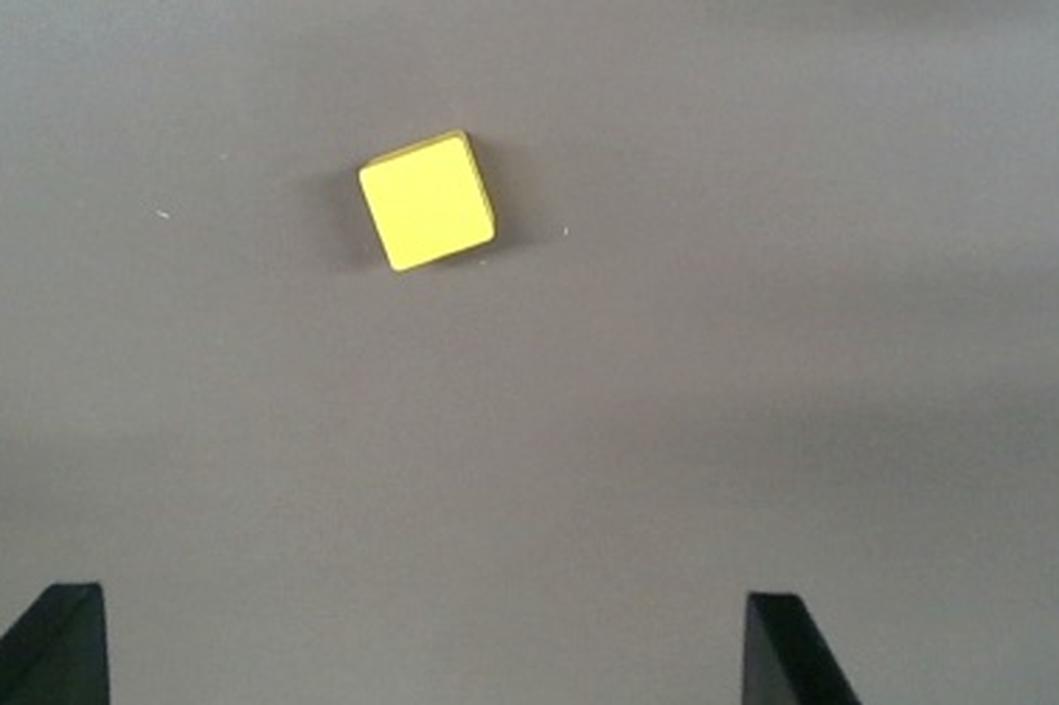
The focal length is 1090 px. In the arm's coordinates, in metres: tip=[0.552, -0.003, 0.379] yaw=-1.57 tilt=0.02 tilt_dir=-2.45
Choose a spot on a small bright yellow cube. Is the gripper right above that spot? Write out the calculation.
Small bright yellow cube: at (422, 189)
Going straight down, the gripper lands at: (470, 245)
Gap right in the image: about -0.020 m
Gap up in the image: about 0.034 m
Image right, in the arm's axes = (cos(yaw), sin(yaw)) = (cos(-1.57), sin(-1.57)) = (0.001, -1.000)
Image up, in the arm's axes = (-sin(yaw), cos(yaw)) = (1.000, 0.001)
Move = gap right * image right + gap up * image up = -0.020 * (0.001, -1.000) + 0.034 * (1.000, 0.001) = (0.034, 0.020) m
New position = tip + move = (0.552, -0.003) + (0.034, 0.020) = (0.586, 0.017) m
Distance to move = sqrt(0.034^2 + 0.020^2) = 0.039 m
Lined up (within 0.02 m)? 0.039 >= 0.02, so no
